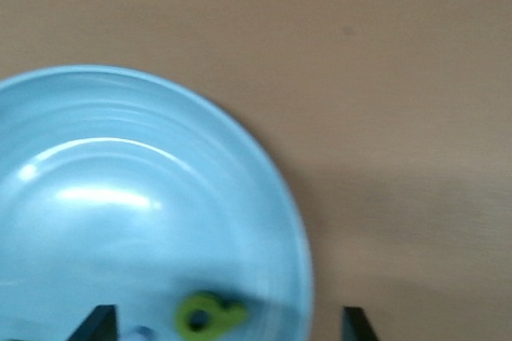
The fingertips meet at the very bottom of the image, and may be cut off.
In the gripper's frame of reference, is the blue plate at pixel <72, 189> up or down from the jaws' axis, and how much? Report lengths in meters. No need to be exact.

0.05 m up.

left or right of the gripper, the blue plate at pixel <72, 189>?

Left.

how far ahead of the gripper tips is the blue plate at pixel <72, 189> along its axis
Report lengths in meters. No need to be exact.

About 0.05 m.

